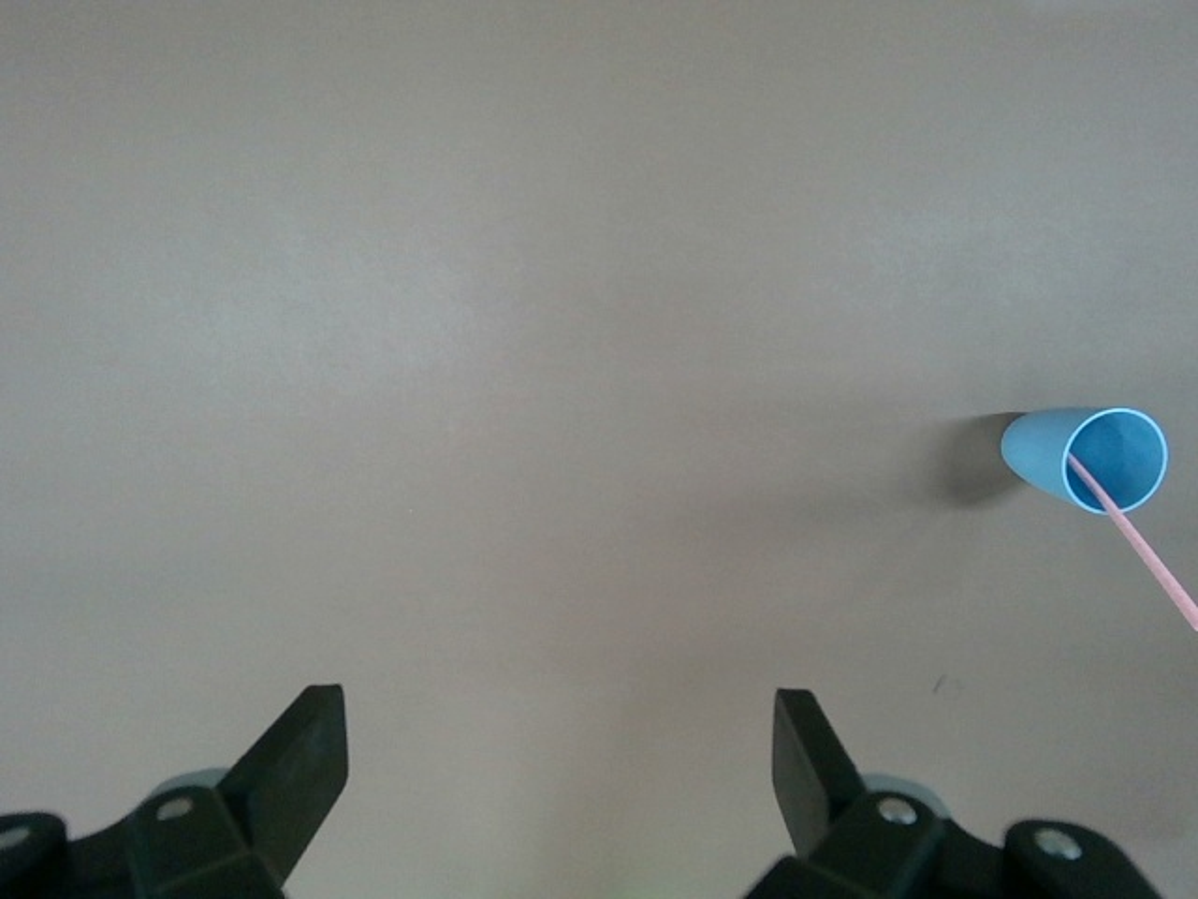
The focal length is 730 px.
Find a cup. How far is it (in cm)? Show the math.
Pixel: (1092, 463)
Endpoints: (1083, 408), (1086, 511)
Span in the image = sqrt((1086 - 1083)**2 + (511 - 408)**2) = 103 px
Actual span ~ 7.6 cm
Distance = focal length * actual span / span in the image = 730 * 7.6 / 103 = 53.9 cm
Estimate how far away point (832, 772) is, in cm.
11.8
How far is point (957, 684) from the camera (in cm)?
65.4
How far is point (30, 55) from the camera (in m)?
0.567
